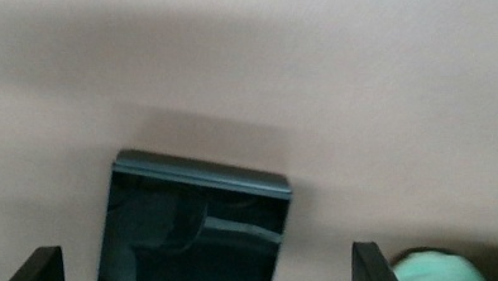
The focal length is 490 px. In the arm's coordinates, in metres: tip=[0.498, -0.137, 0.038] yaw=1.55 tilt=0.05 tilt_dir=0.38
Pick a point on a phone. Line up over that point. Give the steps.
Phone: pixel (190, 268)
Spot straight below the gripper: (210, 221)
Offset right in the image ≈ -0.009 m
Offset up in the image ≈ -0.019 m
Image right, in the arm's axes = (cos(yaw), sin(yaw)) = (cos(1.55), sin(1.55)) = (0.021, 1.000)
Image up, in the arm's axes = (-sin(yaw), cos(yaw)) = (-1.000, 0.021)
Move = offset right × image right + offset up × image up = -0.009 × (0.021, 1.000) + (-0.019) × (-1.000, 0.021) = (0.019, -0.009) m
New position = tip + move = (0.498, -0.137) + (0.019, -0.009) = (0.517, -0.146) m
Length of the move = √(0.019² + (-0.009)²) = 0.021 m
Lined up already (within 0.02 m)? 0.021 ≥ 0.02, so no
